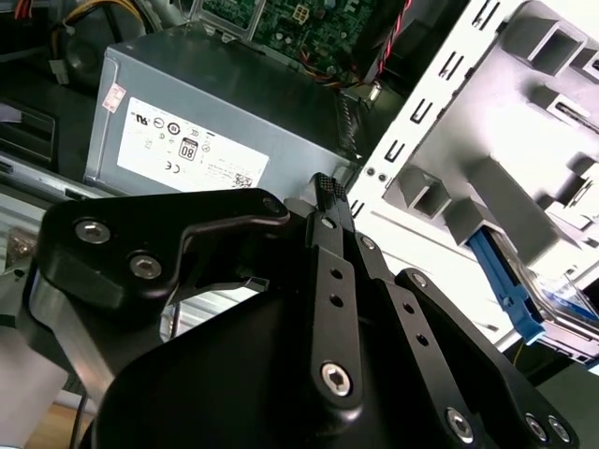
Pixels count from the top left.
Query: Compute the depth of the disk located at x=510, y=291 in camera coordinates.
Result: 295 mm
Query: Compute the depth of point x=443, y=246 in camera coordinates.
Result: 424 mm
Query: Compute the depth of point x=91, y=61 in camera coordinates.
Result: 323 mm
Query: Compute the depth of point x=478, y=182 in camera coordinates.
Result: 354 mm
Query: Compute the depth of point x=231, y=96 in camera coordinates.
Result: 197 mm
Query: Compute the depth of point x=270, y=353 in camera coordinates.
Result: 73 mm
